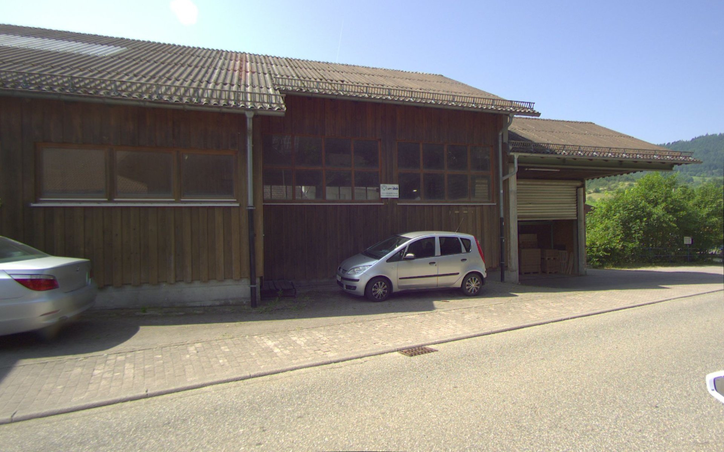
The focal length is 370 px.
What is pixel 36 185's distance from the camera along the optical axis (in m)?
6.83

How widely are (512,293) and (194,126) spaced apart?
322 inches

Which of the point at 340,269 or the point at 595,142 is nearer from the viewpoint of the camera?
the point at 340,269

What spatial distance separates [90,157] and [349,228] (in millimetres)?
6371

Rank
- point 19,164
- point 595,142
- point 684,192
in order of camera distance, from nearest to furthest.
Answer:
point 19,164 → point 595,142 → point 684,192

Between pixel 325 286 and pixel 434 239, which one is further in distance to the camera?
pixel 325 286

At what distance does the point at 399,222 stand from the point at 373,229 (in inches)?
33.3

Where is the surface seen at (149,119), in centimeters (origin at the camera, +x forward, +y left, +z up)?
(732, 425, 207)

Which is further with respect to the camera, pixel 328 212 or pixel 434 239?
pixel 328 212

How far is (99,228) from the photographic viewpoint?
7.02 meters

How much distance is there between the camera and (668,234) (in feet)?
86.8

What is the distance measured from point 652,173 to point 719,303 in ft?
70.9

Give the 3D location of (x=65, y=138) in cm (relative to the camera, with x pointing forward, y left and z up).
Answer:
(683, 551, 159)

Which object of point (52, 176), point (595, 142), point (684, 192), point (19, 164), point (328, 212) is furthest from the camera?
point (684, 192)

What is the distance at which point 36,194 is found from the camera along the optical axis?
6839mm

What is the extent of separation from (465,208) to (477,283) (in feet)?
10.7

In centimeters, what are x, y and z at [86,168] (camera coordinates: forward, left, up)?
(819, 613, 126)

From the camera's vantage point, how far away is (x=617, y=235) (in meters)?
25.1

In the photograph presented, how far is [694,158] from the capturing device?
1471 centimetres

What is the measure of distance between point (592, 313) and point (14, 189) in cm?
1118

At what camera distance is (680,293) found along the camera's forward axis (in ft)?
33.5

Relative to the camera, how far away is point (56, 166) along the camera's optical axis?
26.2 feet

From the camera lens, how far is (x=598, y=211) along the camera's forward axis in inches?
1063
